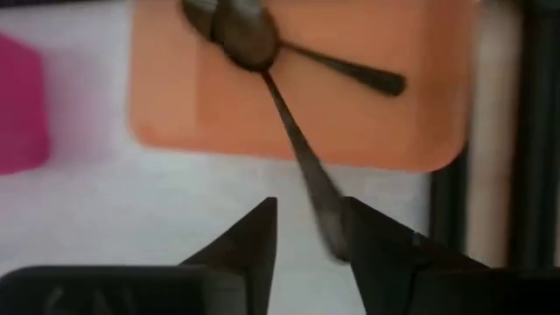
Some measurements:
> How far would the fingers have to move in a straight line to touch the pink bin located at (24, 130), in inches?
Straight-line range from the fingertips to the pink bin: 10.1 in.
